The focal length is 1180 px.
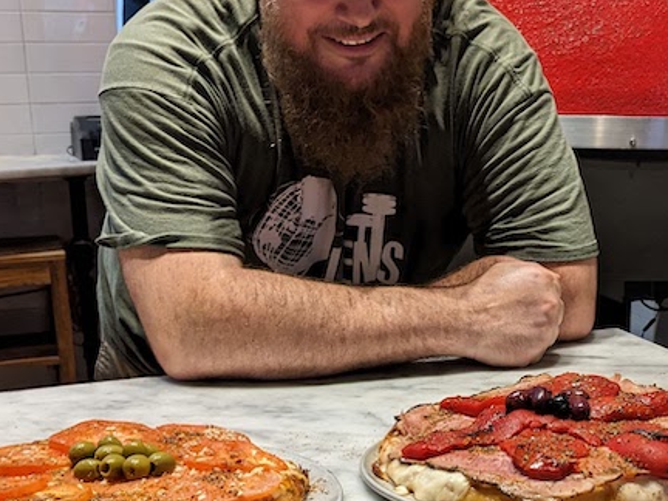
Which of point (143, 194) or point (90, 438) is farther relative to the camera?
point (143, 194)

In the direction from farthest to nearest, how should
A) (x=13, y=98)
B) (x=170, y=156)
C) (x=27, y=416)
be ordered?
(x=13, y=98) > (x=170, y=156) > (x=27, y=416)

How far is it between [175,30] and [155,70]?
112mm

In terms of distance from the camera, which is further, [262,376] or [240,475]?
[262,376]

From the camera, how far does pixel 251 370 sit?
6.26 feet

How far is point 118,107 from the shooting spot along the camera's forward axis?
82.8 inches

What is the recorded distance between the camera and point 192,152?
2090mm

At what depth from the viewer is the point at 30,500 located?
127 cm

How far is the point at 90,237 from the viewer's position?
5.54 meters

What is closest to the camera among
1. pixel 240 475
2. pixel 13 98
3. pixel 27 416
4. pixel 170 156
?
pixel 240 475

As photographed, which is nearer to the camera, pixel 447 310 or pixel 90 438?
pixel 90 438

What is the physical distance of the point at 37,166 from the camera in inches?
201

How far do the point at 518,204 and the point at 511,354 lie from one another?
0.40 meters

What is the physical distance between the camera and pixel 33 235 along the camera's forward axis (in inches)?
224

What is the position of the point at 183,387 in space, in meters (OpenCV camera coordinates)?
(-0.24, 0.22, 1.93)

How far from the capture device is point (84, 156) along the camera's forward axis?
5.29 metres

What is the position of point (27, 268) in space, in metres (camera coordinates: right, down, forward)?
(-1.23, 0.08, 5.01)

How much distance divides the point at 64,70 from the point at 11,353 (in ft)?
4.78

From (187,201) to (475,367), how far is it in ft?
1.83

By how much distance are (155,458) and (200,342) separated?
0.57m

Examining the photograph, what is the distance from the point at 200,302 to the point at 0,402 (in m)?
0.33

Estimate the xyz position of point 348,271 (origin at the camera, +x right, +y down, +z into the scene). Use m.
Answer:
(0.03, 0.04, 2.31)

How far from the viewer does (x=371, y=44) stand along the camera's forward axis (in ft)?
7.17
